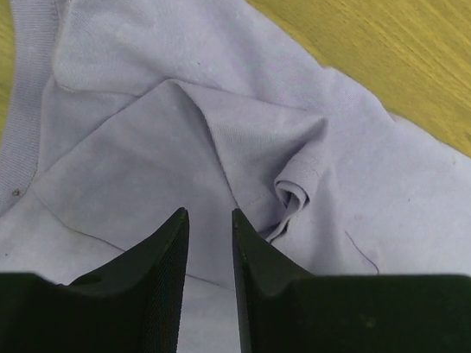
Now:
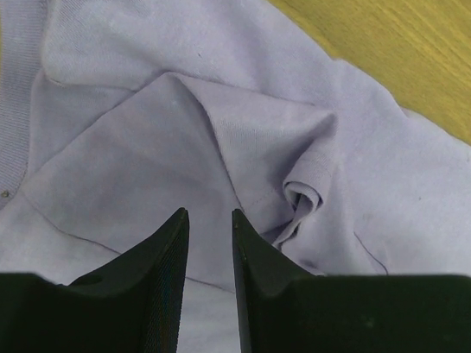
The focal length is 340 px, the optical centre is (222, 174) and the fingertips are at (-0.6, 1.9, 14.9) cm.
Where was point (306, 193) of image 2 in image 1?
[294, 191]
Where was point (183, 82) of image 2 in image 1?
[183, 88]
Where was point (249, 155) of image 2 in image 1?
[244, 157]
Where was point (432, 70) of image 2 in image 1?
[418, 78]
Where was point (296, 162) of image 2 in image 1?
[287, 163]
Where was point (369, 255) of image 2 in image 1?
[361, 254]
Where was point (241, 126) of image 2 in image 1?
[237, 129]
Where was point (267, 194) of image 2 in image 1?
[262, 195]
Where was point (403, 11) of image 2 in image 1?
[388, 24]
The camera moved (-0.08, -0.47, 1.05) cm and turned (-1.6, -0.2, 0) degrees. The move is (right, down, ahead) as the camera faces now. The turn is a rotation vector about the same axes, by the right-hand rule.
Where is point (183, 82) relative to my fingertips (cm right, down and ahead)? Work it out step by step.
In image 1: (183, 88)
Lens distortion: small
Corrected for the turn = (183, 88) rotated by (1.6, 0.2, 0) degrees = (184, 78)
Disparity in y = 78 − 82 = -4 px, too small to triangulate
Depth ≈ 15.6 cm
Right of the camera = (x − centre x) × depth / focal length = (183 − 222) × 15.6 / 340 = -1.8 cm
Down from the camera = (y − centre y) × depth / focal length = (82 − 174) × 15.6 / 340 = -4.2 cm
Offset = (right, down, depth) − fingertips = (-1.8, -4.2, 15.6) − (-0.6, 1.9, 14.9) = (-1.2, -6.1, 0.7) cm
Between the fingers? no
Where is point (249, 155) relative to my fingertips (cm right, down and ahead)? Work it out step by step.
In image 1: (244, 157)
Lens distortion: small
Corrected for the turn = (244, 157) rotated by (1.6, 0.2, 0) degrees = (245, 147)
Disparity in y = 147 − 155 = -8 px, too small to triangulate
Depth ≈ 17.3 cm
Right of the camera = (x − centre x) × depth / focal length = (249 − 222) × 17.3 / 340 = 1.4 cm
Down from the camera = (y − centre y) × depth / focal length = (155 − 174) × 17.3 / 340 = -1.0 cm
Offset = (right, down, depth) − fingertips = (1.4, -1.0, 17.3) − (-0.6, 1.9, 14.9) = (2.0, -2.9, 2.4) cm
Between the fingers? no
